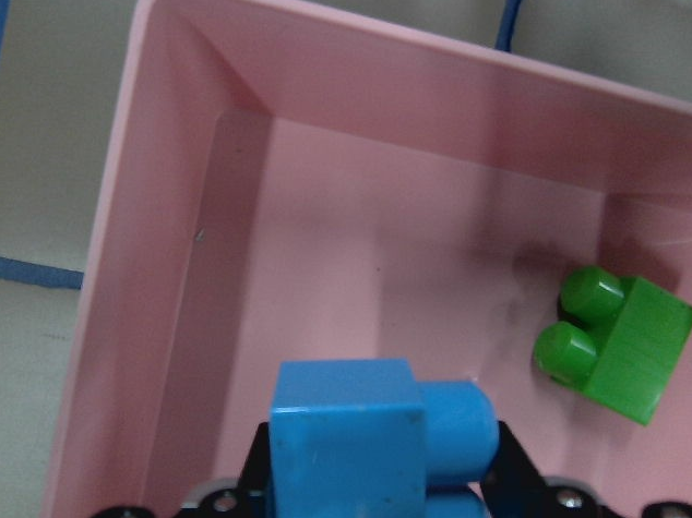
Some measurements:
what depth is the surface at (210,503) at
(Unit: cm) 10.7 cm
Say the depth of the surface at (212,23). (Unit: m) 0.167 m
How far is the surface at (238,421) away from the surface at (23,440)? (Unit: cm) 10.5 cm
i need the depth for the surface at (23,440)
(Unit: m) 0.249 m
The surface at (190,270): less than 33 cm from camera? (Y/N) Y
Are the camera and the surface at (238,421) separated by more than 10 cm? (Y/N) Y
